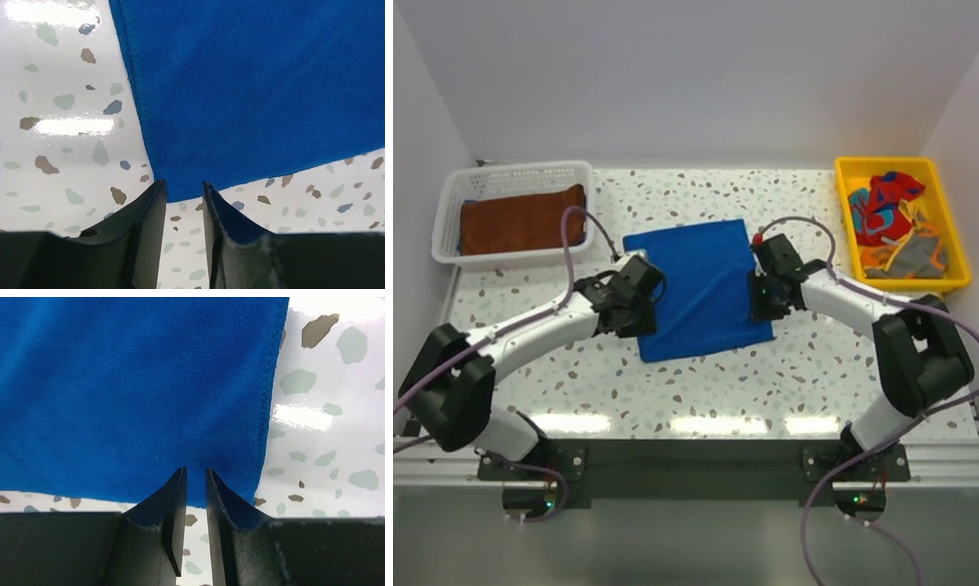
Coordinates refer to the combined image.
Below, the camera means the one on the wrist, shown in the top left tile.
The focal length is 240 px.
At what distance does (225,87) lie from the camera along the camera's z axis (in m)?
0.188

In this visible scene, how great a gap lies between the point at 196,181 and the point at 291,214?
12.0 cm

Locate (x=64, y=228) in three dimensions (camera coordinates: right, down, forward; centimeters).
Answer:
(-11.9, 7.4, 21.0)

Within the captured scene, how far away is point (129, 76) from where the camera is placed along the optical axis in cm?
17.3

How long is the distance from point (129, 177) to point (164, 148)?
4.1 centimetres

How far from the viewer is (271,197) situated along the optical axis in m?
0.243

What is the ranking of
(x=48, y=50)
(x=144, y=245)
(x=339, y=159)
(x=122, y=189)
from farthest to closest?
(x=339, y=159) → (x=122, y=189) → (x=48, y=50) → (x=144, y=245)

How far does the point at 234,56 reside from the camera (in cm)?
18.0

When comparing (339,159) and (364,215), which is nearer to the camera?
(339,159)

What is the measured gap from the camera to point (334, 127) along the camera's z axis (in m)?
0.222

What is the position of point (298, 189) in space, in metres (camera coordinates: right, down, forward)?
(0.108, 0.045, 0.245)

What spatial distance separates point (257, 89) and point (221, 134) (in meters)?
0.047

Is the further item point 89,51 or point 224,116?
point 224,116

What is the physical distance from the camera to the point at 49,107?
0.172m

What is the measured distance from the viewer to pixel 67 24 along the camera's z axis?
0.510 ft

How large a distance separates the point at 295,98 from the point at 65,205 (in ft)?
0.721

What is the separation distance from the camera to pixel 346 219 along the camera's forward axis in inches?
10.88
